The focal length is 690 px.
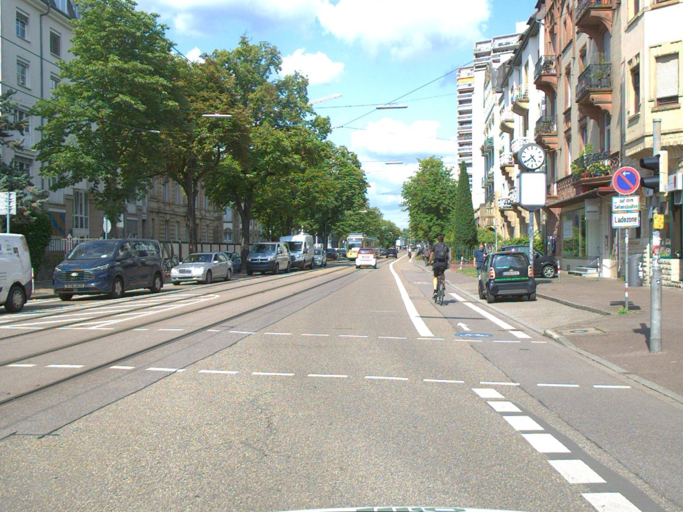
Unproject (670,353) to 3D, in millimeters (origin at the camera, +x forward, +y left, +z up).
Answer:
(9638, -4697, -1326)

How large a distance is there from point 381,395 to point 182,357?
3774mm

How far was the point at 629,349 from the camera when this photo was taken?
10.3 metres

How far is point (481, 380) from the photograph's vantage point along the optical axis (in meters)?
8.10

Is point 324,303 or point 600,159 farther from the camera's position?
point 600,159

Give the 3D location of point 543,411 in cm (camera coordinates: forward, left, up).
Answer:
(652, -193, -142)

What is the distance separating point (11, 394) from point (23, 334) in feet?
18.8

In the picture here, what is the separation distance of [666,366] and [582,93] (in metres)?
23.7

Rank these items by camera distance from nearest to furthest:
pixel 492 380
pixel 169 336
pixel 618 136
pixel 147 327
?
pixel 492 380, pixel 169 336, pixel 147 327, pixel 618 136

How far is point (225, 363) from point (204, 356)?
0.71 metres

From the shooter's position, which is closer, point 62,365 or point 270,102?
point 62,365

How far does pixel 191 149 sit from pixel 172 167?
154cm

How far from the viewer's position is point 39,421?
616 centimetres

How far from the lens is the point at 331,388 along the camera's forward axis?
296 inches

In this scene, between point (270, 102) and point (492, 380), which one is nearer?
point (492, 380)

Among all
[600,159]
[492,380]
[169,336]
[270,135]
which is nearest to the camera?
[492,380]

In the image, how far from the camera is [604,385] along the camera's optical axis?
7755mm

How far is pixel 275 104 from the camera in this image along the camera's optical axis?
53163 millimetres

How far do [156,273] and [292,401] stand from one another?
66.0 feet

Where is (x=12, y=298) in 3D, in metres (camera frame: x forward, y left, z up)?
(18.04, 8.39, -1.05)

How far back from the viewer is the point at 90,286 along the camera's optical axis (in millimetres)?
22450

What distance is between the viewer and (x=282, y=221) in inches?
2858

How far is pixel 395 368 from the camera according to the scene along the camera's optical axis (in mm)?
8900
